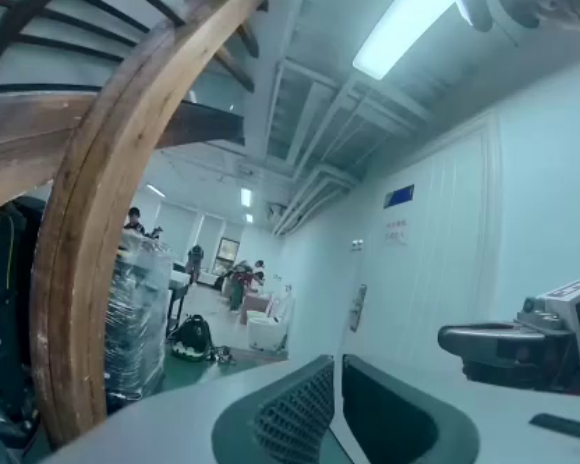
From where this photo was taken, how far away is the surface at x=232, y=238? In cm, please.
500.7 cm
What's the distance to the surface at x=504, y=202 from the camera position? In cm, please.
59.4 cm
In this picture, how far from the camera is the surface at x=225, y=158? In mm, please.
3147 mm
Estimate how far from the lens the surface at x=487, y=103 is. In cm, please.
74.7 cm
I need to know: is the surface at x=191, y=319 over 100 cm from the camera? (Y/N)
Y
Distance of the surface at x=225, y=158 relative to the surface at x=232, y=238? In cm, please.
226.9 cm
